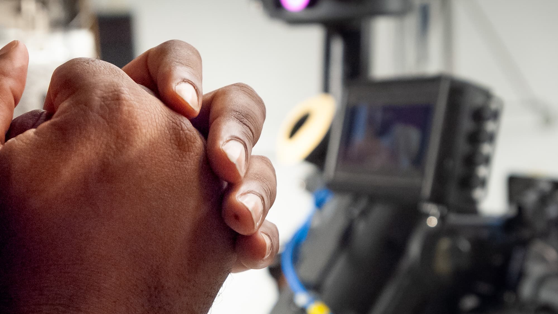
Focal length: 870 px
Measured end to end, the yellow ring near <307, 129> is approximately 8.7 centimetres.
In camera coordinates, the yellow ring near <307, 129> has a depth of 90.4 centimetres.
